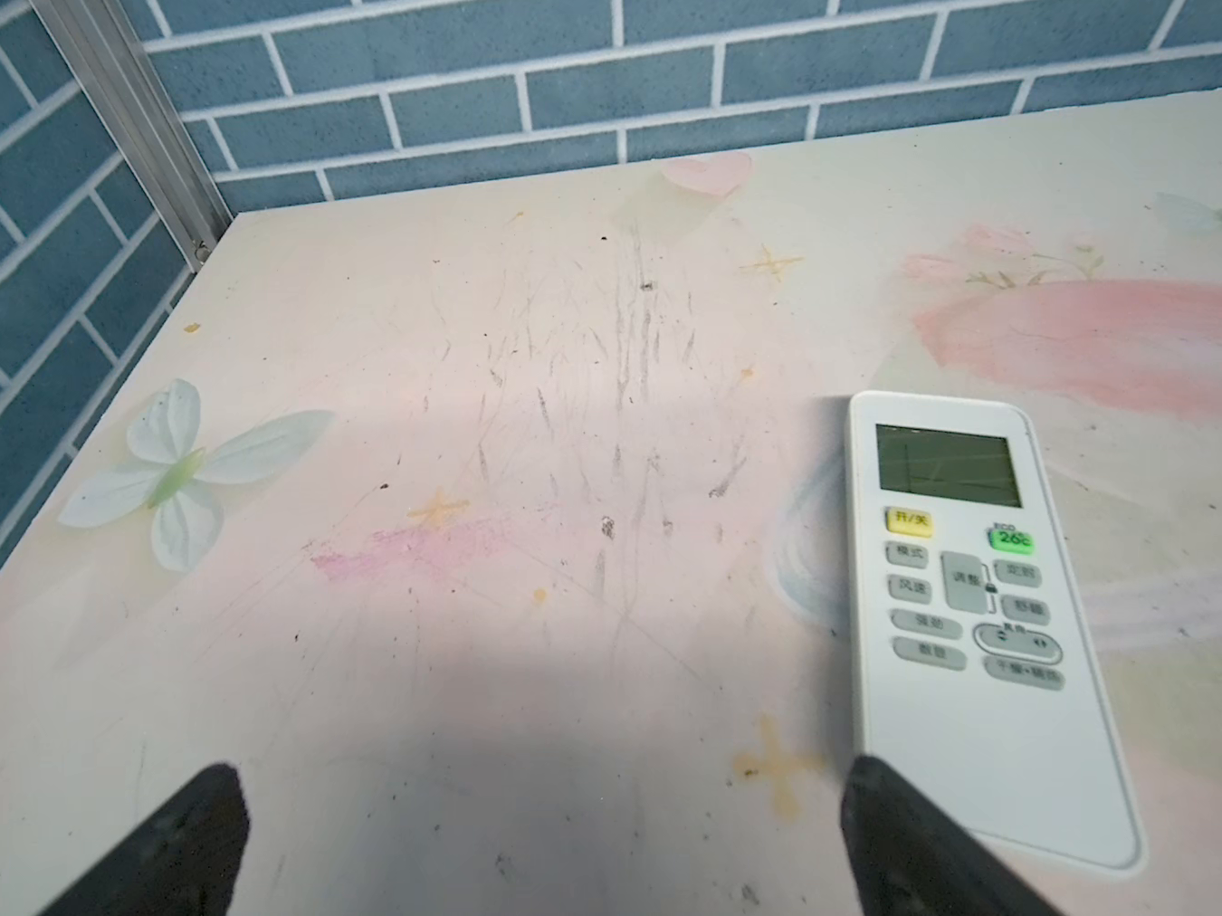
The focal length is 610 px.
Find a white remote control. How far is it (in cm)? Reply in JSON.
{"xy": [985, 717], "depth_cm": 15.0}
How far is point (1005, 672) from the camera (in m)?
0.15
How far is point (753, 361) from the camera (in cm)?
26.1
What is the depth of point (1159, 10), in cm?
35.0
